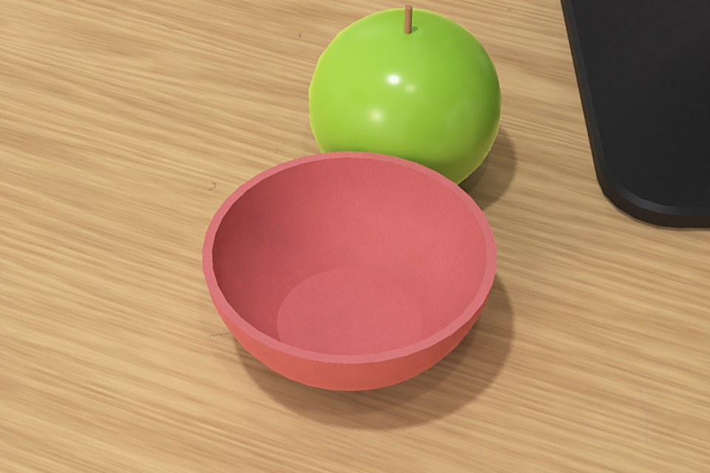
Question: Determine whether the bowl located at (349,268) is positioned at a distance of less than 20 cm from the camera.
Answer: No.

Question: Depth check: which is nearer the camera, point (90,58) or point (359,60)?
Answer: Point (359,60).

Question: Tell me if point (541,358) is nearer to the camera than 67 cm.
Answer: Yes.

